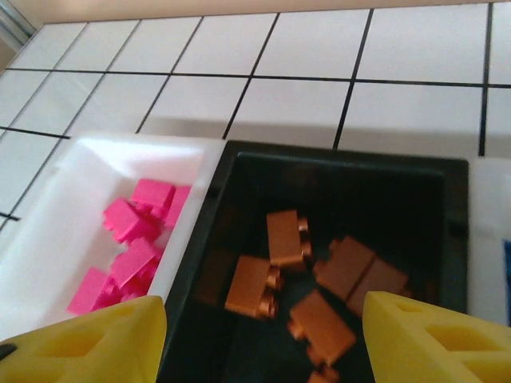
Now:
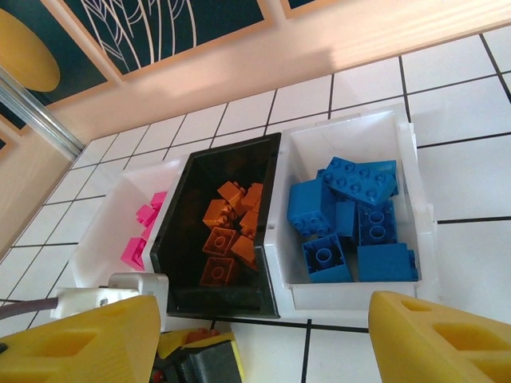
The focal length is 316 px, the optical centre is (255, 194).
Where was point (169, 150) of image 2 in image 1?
[170, 79]
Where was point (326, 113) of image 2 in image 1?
[477, 89]
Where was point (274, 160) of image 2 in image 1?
[462, 249]
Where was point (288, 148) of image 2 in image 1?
[501, 226]
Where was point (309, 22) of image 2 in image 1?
out of view
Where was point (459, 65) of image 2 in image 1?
out of view
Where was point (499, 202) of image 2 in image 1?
out of view
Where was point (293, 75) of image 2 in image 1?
out of view
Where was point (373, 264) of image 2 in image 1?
out of view
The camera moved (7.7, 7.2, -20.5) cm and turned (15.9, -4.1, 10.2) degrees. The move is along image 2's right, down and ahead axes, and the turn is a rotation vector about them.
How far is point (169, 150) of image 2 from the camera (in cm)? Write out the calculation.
In image 1: (170, 79)
Lens distortion: small
Without the rotation = (170, 79) rotated by (-15.9, 4.1, -10.2) degrees = (187, 186)
Disparity in y = 186 − 150 = 36 px
Pixels from centre = 186 − 194 = -8 px
Depth = (focal length × move down − pixels from centre × move ahead) / disparity = (316 × 7.2 − (-8) × (-20.5)) / 36 = (2275.2 − 164) / 36 = 2111.2 / 36 = 58.6 cm
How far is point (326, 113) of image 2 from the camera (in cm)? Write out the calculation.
In image 1: (477, 89)
Lens distortion: small
Without the rotation = (477, 89) rotated by (-15.9, 4.1, -10.2) degrees = (481, 139)
Disparity in x = 481 − 326 = 155 px
Pixels from centre = 481 − 255 = 226 px
Depth = (focal length × move right − pixels from centre × move ahead) / disparity = (316 × 7.7 − 226 × (-20.5)) / 155 = (2433.2 − (-4633)) / 155 = 7066.2 / 155 = 45.6 cm
